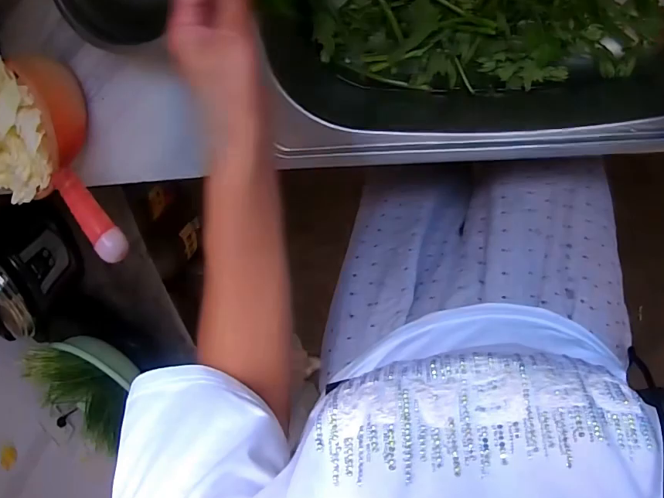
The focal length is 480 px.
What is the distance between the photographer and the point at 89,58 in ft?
1.612

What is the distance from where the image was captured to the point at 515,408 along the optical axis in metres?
0.254

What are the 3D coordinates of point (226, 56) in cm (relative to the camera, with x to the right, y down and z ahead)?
(-6.9, -11.3, 27.0)

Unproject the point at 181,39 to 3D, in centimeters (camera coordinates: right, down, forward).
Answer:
(-10.2, -12.7, 27.3)

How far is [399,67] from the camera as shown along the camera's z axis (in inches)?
20.11

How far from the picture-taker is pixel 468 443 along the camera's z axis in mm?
247

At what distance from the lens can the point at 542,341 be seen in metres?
0.369

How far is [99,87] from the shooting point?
504mm

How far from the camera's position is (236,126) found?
28.5 centimetres

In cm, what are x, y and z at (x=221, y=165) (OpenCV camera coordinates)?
(-7.2, -5.1, 29.9)

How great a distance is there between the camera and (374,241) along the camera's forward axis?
1.903ft

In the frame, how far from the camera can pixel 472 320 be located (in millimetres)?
395
